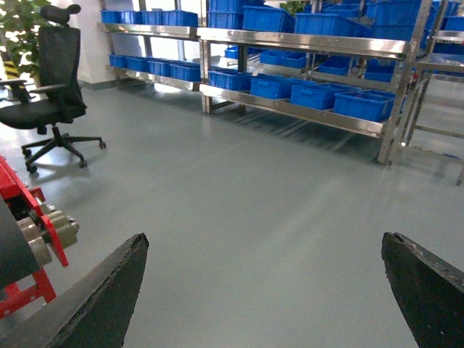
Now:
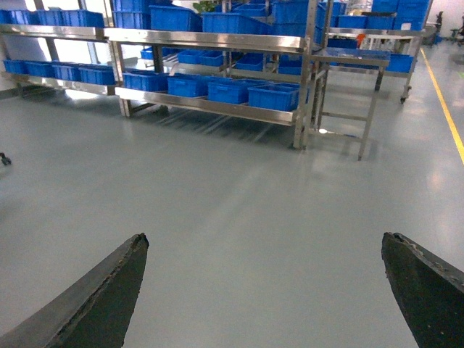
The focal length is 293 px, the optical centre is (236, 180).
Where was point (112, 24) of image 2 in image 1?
[205, 24]
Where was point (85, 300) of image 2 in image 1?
on the gripper
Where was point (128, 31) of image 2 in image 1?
[219, 31]
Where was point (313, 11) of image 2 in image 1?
[425, 11]
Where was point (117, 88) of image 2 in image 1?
[201, 85]
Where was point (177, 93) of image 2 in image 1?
[258, 94]
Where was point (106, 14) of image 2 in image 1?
[201, 14]
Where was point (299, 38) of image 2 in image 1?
[403, 42]
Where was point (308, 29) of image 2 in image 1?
[416, 32]
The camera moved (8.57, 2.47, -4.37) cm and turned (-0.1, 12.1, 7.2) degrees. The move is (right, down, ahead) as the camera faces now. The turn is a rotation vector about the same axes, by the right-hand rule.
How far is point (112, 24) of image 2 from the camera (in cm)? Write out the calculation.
In image 1: (205, 24)
Lens distortion: small
With the camera's turn undone = (205, 24) rotated by (0.1, -12.1, -7.2) degrees = (119, 24)
Disparity in x = 119 - 112 = 7 px, too small to triangulate
Depth: about 272.5 cm
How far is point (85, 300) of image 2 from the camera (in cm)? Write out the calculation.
In image 1: it moves with the camera, so can't triangulate
Depth: about 6.9 cm
